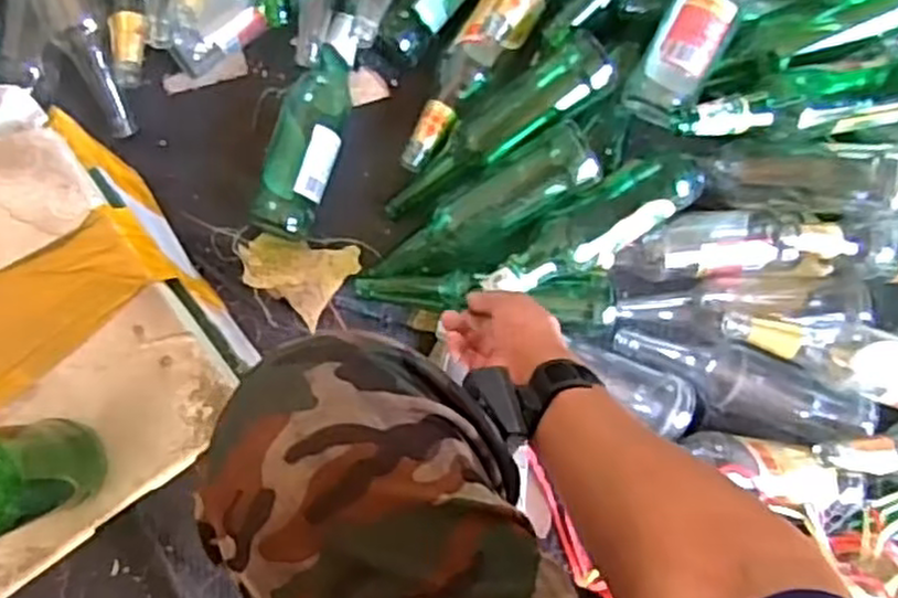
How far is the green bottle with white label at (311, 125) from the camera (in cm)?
83.9
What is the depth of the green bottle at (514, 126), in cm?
82.2
